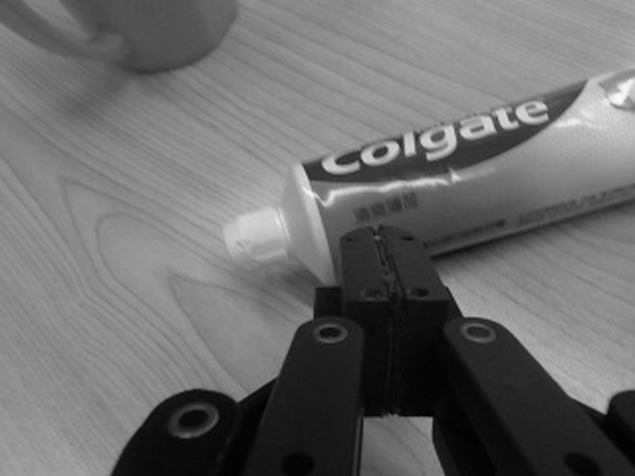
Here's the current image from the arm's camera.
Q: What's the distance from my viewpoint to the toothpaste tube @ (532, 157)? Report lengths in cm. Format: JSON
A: {"estimate_cm": 11.7}
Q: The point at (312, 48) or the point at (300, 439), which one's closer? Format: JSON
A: {"estimate": "point at (300, 439)"}
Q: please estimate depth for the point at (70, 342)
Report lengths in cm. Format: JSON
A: {"estimate_cm": 14.7}
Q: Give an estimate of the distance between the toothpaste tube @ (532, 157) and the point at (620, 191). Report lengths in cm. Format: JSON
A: {"estimate_cm": 3.3}
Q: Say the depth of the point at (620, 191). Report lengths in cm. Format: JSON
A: {"estimate_cm": 12.5}
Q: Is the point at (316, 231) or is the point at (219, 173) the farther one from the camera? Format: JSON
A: {"estimate": "point at (219, 173)"}
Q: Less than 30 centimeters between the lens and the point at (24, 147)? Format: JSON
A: {"estimate": true}
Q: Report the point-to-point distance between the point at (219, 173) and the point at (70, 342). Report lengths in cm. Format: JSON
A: {"estimate_cm": 7.9}
